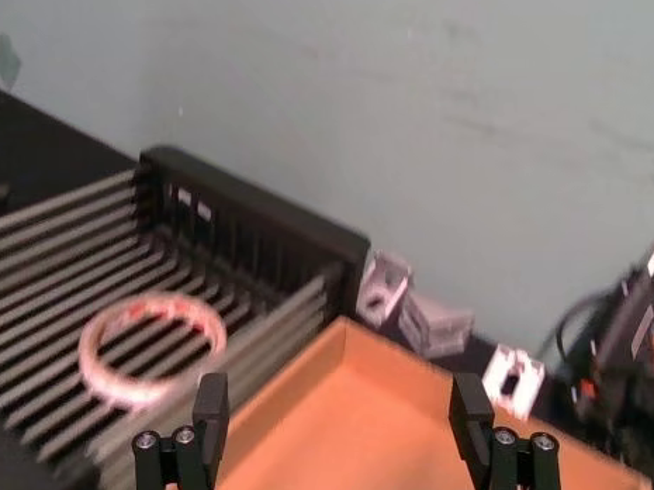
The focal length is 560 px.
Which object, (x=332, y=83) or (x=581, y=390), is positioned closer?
(x=581, y=390)

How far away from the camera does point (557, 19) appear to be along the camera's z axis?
0.34 m

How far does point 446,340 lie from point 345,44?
244 millimetres

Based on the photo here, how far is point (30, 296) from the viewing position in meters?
0.41

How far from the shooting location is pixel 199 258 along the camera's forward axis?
46.0 cm

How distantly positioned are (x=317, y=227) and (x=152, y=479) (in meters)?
0.26

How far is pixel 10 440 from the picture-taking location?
0.22m

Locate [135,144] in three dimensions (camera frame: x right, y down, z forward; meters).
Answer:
(-0.226, -0.119, 0.648)

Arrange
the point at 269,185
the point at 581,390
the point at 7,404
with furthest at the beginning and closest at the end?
the point at 269,185
the point at 581,390
the point at 7,404

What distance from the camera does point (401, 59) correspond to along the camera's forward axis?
0.41 metres

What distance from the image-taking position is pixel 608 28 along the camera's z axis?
0.33m

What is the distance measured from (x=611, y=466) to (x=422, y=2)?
1.042 ft

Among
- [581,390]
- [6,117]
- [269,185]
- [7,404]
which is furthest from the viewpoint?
[6,117]

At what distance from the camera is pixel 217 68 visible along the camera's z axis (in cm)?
52.6

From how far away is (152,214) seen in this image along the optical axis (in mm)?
477

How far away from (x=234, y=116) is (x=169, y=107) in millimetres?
97

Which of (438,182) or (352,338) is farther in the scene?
(438,182)

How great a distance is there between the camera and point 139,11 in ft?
1.85

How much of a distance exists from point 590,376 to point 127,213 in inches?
14.35

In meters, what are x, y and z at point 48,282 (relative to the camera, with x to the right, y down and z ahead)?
(-0.211, 0.028, 0.416)

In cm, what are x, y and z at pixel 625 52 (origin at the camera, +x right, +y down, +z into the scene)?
(17.8, -11.5, 32.6)

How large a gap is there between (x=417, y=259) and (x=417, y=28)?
185 millimetres

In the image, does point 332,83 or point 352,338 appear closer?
point 352,338
